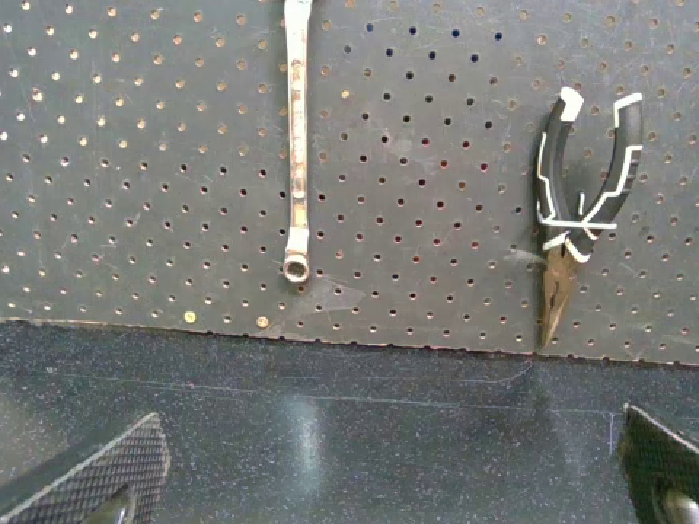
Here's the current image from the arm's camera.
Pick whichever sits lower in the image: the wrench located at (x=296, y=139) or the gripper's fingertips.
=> The gripper's fingertips
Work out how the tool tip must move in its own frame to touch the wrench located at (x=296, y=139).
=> Left by 6.8 centimetres; up by 1.2 centimetres; forward by 22.4 centimetres
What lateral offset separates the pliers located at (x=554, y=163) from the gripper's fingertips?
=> Right by 9.2 centimetres
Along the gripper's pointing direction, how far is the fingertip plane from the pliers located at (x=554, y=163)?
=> 22.4 centimetres
